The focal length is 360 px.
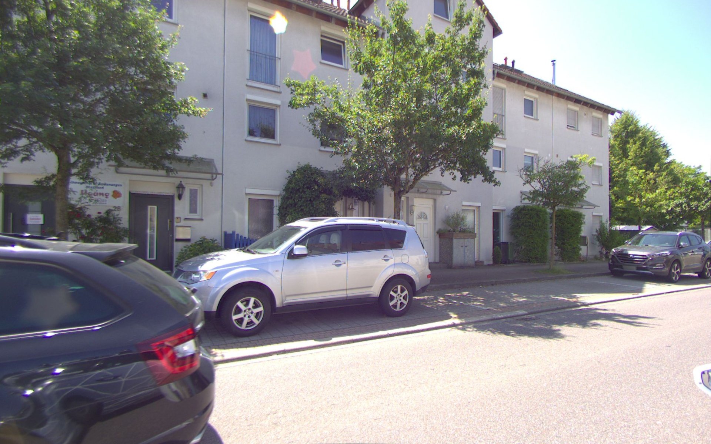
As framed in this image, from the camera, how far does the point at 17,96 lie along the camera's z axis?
14.9ft

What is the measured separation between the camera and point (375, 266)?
6229mm

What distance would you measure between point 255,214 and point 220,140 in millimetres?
2335

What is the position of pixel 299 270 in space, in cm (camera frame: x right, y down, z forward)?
(-90, 66, 553)

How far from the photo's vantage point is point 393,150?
25.2ft

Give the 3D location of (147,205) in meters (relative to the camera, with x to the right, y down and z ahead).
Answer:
(-5.70, -0.50, 9.89)

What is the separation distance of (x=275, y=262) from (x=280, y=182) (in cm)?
662

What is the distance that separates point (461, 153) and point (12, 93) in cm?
835

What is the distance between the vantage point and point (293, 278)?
215 inches

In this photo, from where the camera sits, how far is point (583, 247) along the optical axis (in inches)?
801

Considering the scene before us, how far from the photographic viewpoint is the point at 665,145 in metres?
39.1

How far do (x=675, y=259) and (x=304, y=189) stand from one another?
12715 mm

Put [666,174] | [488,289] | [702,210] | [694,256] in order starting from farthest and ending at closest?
[666,174] > [702,210] > [694,256] > [488,289]

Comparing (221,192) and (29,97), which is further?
(221,192)

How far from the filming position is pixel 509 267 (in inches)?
525

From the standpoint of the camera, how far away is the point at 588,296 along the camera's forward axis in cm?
870

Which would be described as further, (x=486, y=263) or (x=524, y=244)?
(x=524, y=244)

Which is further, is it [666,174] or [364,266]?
[666,174]

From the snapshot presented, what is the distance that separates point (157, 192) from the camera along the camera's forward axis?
32.7 feet

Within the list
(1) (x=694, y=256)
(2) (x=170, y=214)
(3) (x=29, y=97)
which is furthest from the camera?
(1) (x=694, y=256)

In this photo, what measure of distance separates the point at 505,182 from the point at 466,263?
536cm

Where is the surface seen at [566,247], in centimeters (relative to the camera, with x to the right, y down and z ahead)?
(983, 102, 1719)

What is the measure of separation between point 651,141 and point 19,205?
155 ft
